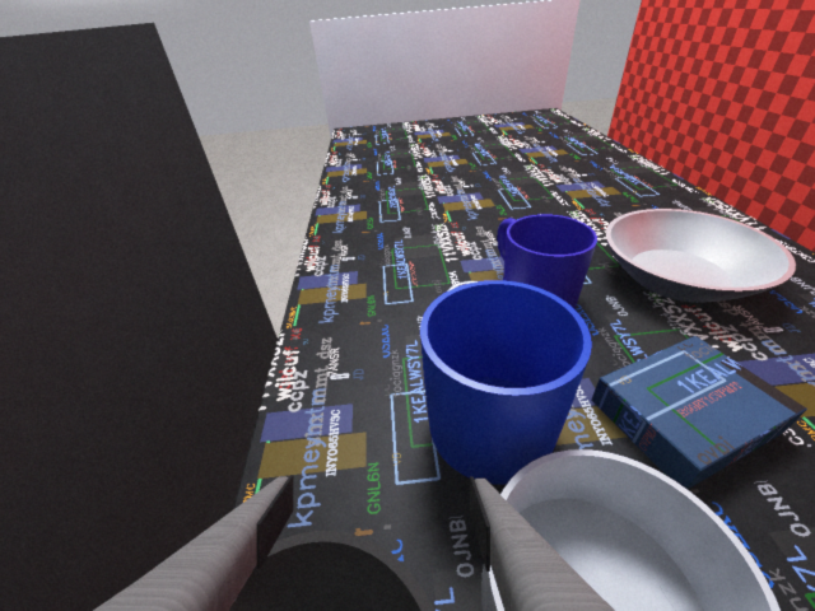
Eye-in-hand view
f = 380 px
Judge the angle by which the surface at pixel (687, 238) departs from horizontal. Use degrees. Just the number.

46

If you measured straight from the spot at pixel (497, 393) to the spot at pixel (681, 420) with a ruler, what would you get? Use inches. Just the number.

5.3

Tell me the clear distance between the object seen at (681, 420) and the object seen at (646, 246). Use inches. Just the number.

1.8

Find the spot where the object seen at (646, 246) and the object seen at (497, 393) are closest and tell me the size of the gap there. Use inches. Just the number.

5.6

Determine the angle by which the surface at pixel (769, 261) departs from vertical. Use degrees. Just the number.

35

